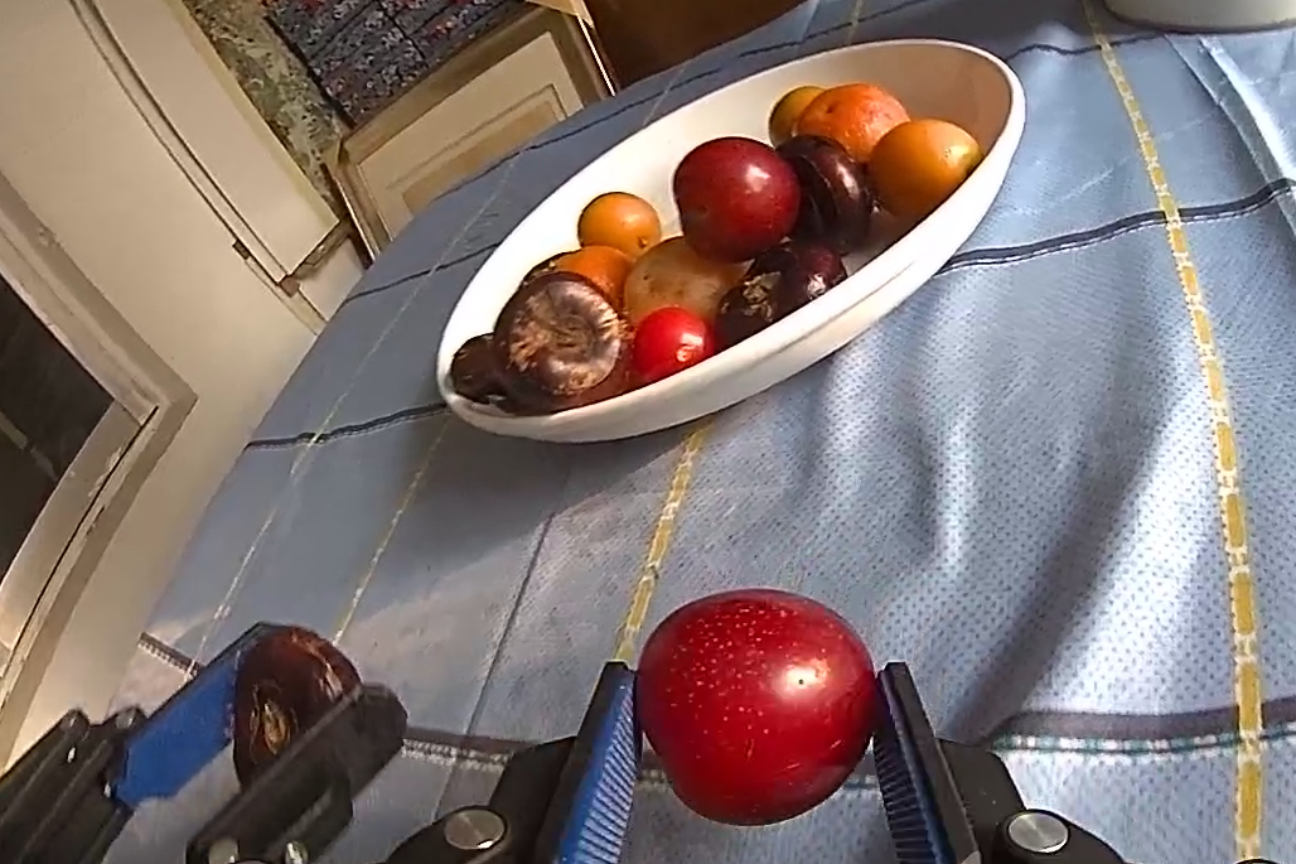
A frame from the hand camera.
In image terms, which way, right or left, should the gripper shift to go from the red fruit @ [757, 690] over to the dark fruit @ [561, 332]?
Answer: Left
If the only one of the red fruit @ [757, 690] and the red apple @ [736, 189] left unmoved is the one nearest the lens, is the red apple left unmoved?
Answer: No
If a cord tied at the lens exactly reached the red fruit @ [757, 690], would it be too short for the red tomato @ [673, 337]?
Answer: Yes
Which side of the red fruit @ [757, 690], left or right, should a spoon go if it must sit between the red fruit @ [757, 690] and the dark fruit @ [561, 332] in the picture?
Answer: Left
